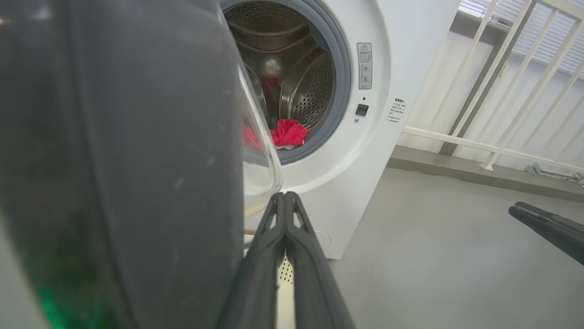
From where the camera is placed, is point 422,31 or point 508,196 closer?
point 422,31

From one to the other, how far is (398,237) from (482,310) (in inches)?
13.13

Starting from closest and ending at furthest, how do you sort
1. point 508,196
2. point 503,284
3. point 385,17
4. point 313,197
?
point 385,17, point 313,197, point 503,284, point 508,196

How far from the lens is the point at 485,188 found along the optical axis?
1.493m

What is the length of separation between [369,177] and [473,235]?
872 millimetres

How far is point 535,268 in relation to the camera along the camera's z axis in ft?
2.931

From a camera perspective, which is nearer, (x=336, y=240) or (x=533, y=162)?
(x=336, y=240)

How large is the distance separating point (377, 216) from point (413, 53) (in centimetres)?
73.8

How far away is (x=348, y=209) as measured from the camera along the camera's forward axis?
59.5cm

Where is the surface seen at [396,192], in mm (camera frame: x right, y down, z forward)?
(563, 93, 1204)

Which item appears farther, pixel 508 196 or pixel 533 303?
pixel 508 196

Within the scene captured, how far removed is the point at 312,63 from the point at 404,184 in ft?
3.009

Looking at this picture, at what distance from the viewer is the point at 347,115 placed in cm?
48.4

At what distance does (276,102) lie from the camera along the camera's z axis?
796 millimetres

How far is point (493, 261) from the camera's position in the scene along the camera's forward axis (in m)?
0.892

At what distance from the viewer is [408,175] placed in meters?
1.419

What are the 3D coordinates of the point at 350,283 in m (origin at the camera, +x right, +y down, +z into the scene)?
(0.178, 0.331, 0.676)

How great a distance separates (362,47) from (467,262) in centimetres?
91.9

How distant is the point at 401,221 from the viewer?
3.276 ft

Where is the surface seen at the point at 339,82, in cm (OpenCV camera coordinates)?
(9.5, -18.7, 44.7)

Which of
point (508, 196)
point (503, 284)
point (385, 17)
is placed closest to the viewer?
point (385, 17)

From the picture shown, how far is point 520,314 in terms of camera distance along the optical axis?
0.691m

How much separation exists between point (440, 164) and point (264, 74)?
1.343m
